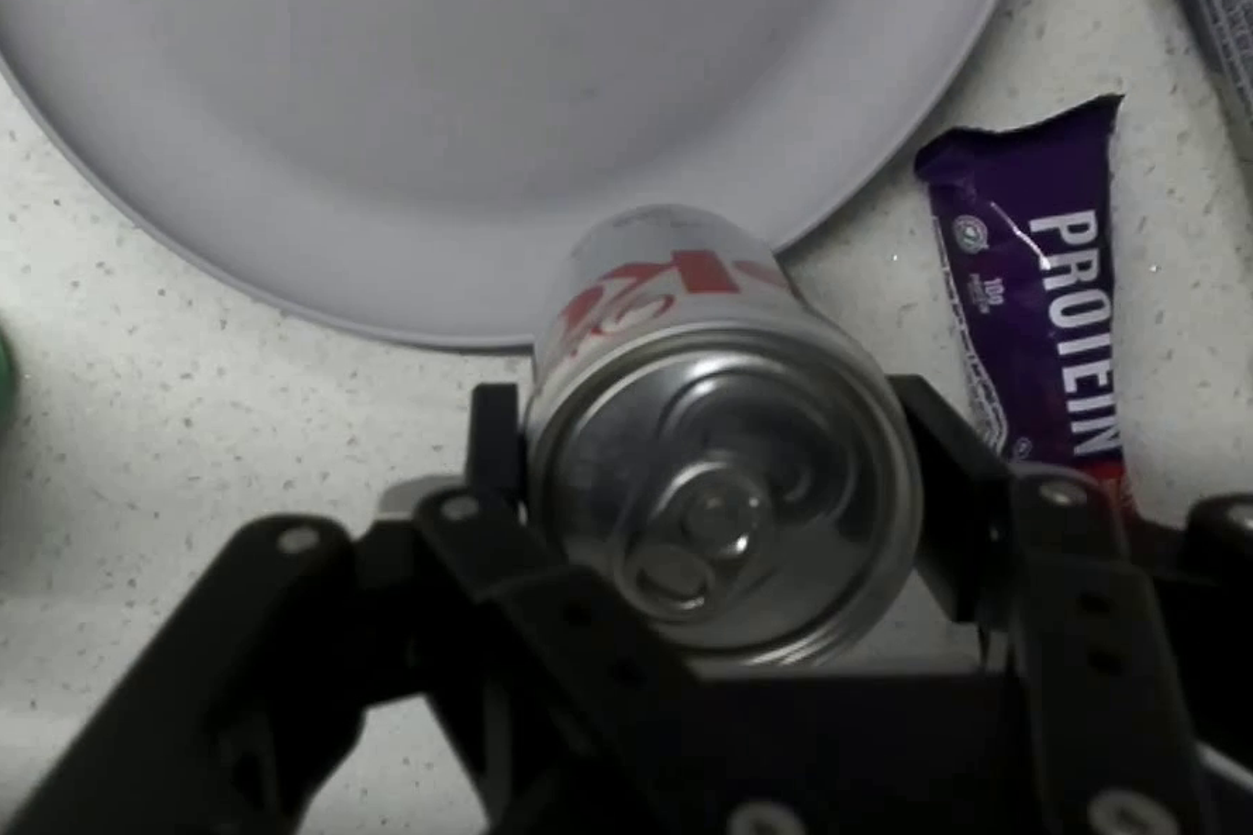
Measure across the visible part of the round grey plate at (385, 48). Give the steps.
True span: about 22.4 cm
Edges: (19, 90), (943, 90)
Span in the image = 943 - 19 = 924 px
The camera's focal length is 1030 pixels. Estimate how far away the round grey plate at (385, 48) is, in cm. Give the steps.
Depth = focal length * true span / span in the image = 1030 * 22.4 / 924 = 25.0 cm
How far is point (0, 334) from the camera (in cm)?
29.4
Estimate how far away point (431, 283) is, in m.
0.268
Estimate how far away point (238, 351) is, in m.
0.288
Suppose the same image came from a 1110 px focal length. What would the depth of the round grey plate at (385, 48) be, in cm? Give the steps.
Depth = focal length * true span / span in the image = 1110 * 22.4 / 924 = 26.9 cm
